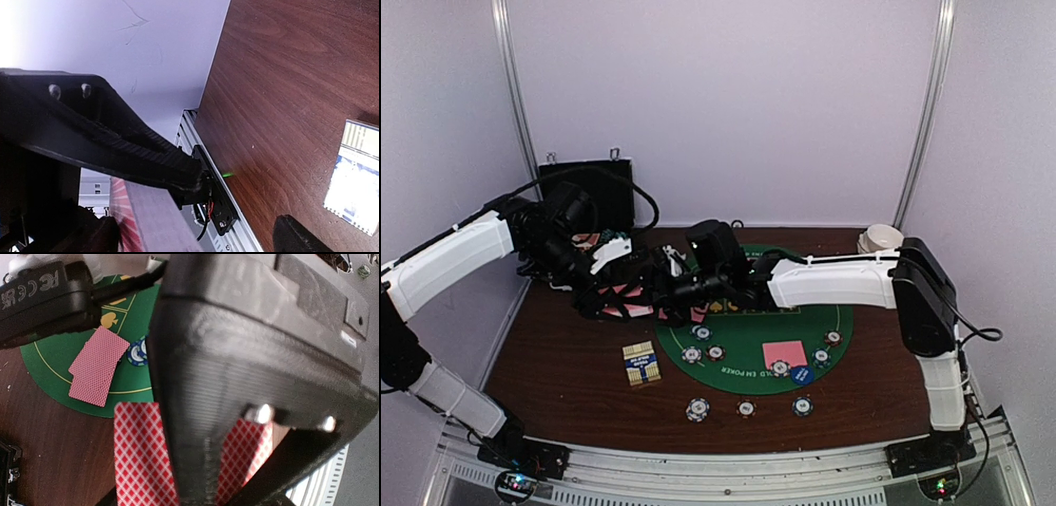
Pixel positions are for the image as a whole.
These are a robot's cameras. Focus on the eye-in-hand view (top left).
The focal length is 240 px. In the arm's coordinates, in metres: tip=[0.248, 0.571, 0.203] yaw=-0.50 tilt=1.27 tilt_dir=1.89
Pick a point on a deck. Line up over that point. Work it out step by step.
Deck: at (151, 228)
Where the gripper would land: (371, 187)
Gap right in the picture ≈ 0.037 m, after correcting for the viewing angle (in raw pixels, the point is left of the landing spot)
Gap up in the picture ≈ 0.012 m, after correcting for the viewing angle (in raw pixels, the point is below the landing spot)
Picture right, in the arm's axes = (cos(yaw), sin(yaw)) = (cos(-0.50), sin(-0.50)) = (0.878, -0.479)
Picture up, in the arm's axes = (-sin(yaw), cos(yaw)) = (0.479, 0.878)
Move = gap right × picture right + gap up × picture up = 0.037 × (0.878, -0.479) + 0.012 × (0.479, 0.878) = (0.038, -0.007) m
Target = tip + move = (0.248, 0.571) + (0.038, -0.007) = (0.286, 0.564) m
Length of the move = √(0.038² + (-0.007)²) = 0.039 m
Lined up to begin with (within 0.02 m)? 0.039 ≥ 0.02, so no
